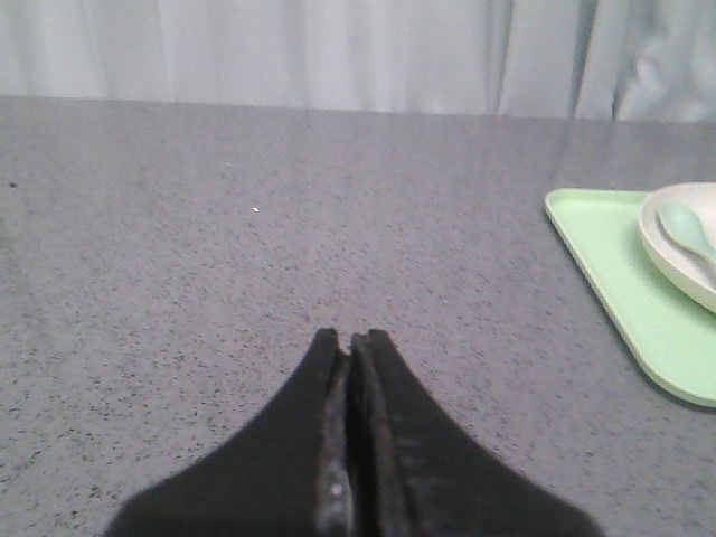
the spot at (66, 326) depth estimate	36.8 cm
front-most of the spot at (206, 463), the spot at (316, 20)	The spot at (206, 463)
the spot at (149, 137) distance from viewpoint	63.9 cm
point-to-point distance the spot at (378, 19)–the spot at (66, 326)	50.5 cm
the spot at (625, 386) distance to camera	34.7 cm
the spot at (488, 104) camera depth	74.7 cm
